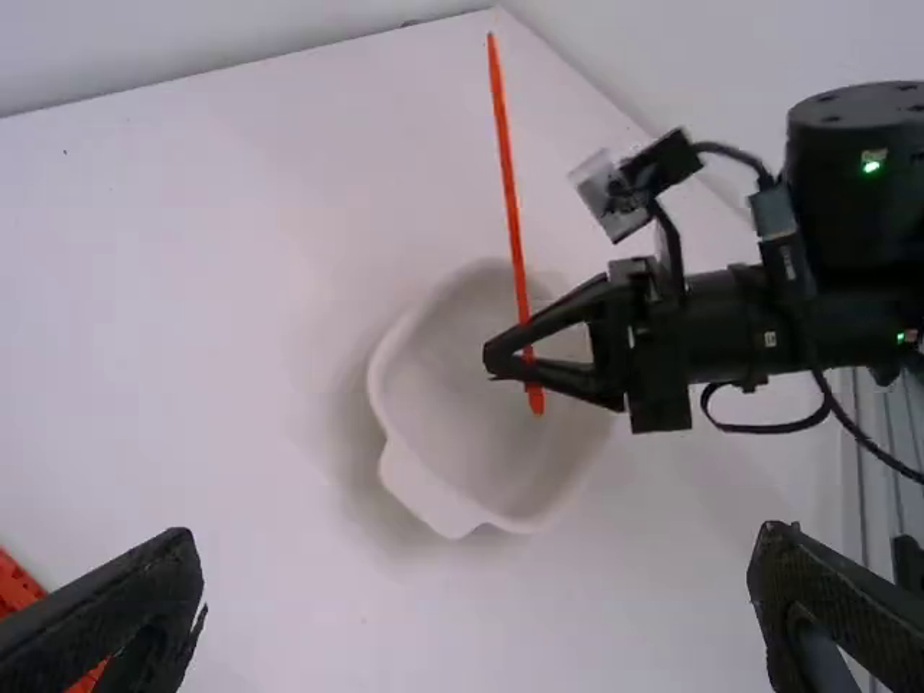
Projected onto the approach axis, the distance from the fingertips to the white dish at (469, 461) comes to 21.4 centimetres.
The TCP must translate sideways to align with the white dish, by 0.3 centimetres to the left.
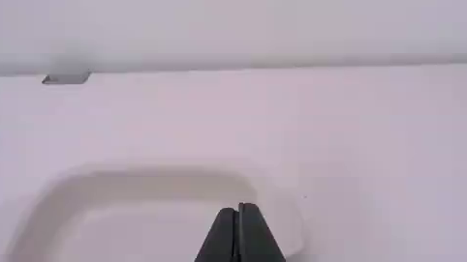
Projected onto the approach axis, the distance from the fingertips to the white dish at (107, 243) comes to 15.4 centimetres.
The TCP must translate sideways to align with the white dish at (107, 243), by 10.8 centimetres to the left.
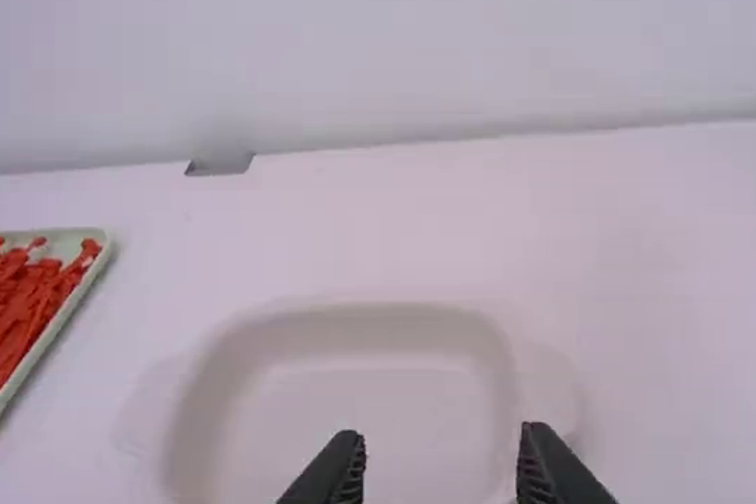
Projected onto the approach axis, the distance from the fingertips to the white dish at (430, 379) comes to 19.7 centimetres.
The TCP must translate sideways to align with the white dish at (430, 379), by 0.7 centimetres to the left.
